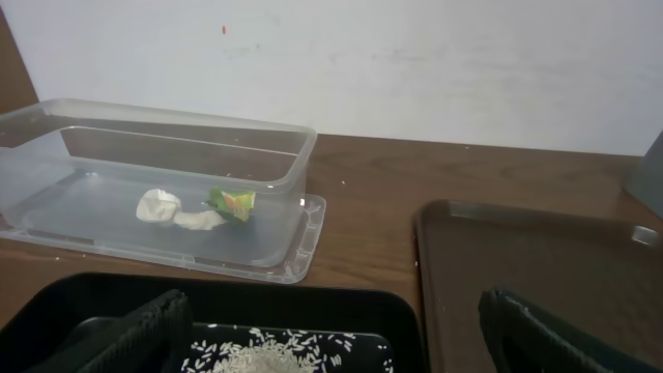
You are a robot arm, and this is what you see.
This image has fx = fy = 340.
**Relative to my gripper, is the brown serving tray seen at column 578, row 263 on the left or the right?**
Right

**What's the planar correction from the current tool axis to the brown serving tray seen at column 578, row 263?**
Right 26.1 cm, then down 15.7 cm

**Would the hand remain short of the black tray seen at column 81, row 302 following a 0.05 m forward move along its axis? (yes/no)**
Yes

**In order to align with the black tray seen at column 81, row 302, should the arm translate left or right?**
Left

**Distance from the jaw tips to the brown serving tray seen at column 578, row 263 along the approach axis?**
21.3 cm

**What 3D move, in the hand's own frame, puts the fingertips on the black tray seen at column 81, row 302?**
Left 19.5 cm, then down 12.1 cm, then forward 12.1 cm

